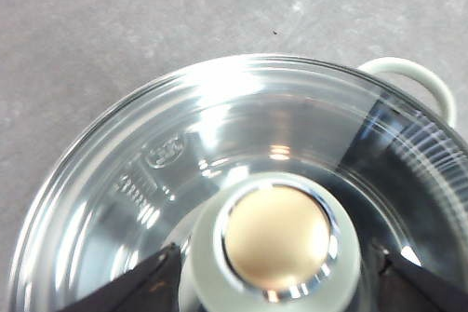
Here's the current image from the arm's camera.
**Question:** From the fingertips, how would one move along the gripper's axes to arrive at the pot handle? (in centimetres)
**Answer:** right: 7.4 / up: 4.0 / forward: 16.3

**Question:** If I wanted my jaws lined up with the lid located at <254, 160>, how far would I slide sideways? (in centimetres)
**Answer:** left: 1.4

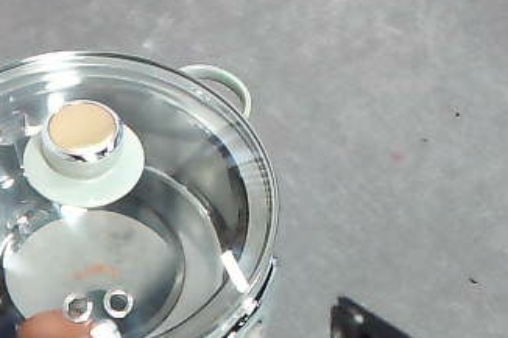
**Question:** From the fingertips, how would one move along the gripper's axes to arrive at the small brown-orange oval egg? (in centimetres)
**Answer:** left: 7.4 / down: 15.9 / forward: 25.0

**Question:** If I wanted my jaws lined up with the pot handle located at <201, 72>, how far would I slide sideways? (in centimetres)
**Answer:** right: 2.1

